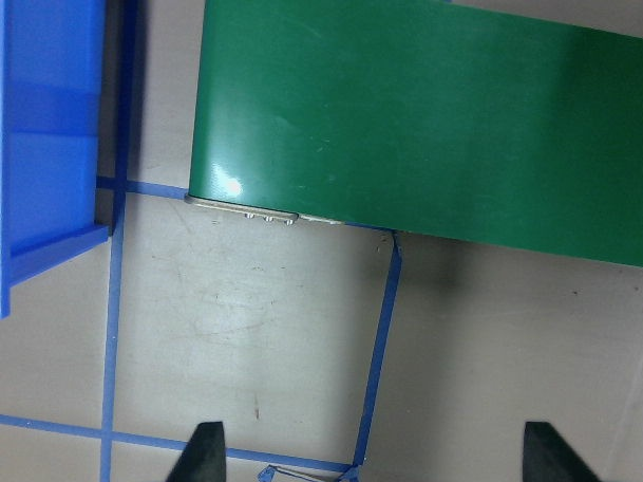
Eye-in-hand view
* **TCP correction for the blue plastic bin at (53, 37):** Left 19.7 cm / up 18.0 cm.
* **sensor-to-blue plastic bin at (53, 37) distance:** 31.2 cm.
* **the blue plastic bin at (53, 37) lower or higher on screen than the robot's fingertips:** Higher.
